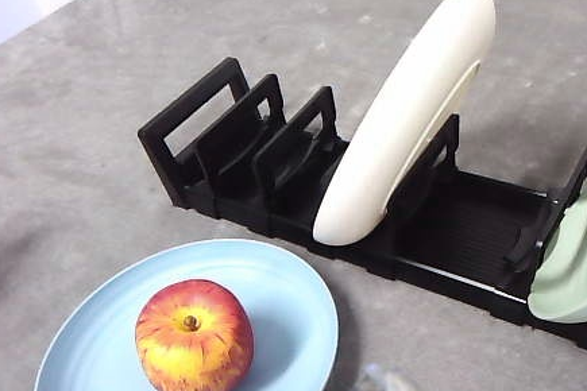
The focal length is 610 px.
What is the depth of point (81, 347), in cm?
42.7
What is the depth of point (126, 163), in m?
0.580
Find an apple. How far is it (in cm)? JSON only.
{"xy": [192, 333], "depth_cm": 35.6}
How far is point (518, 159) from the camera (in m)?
0.522
